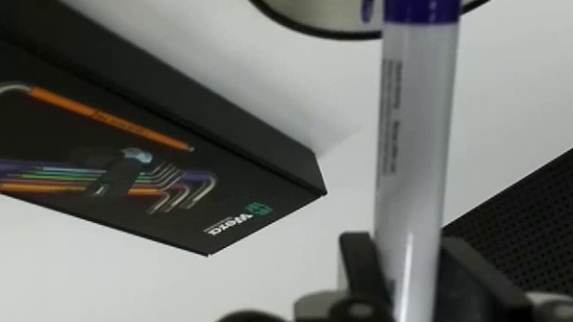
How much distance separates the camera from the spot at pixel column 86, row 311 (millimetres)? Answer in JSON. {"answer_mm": 589}
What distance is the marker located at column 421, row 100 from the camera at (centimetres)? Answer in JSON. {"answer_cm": 14}
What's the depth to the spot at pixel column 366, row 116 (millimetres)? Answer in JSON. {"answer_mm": 421}
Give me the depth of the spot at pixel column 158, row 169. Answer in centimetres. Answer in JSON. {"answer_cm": 35}
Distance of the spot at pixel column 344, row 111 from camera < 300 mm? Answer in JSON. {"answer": false}
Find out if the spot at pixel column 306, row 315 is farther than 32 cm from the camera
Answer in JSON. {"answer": false}
